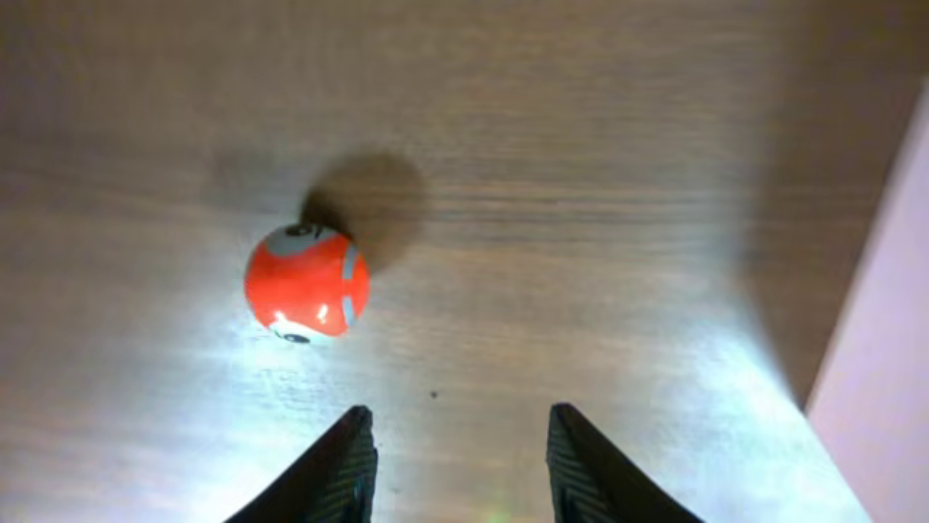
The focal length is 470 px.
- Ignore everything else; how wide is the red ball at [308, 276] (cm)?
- 5.7 cm
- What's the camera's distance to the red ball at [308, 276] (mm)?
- 216 mm
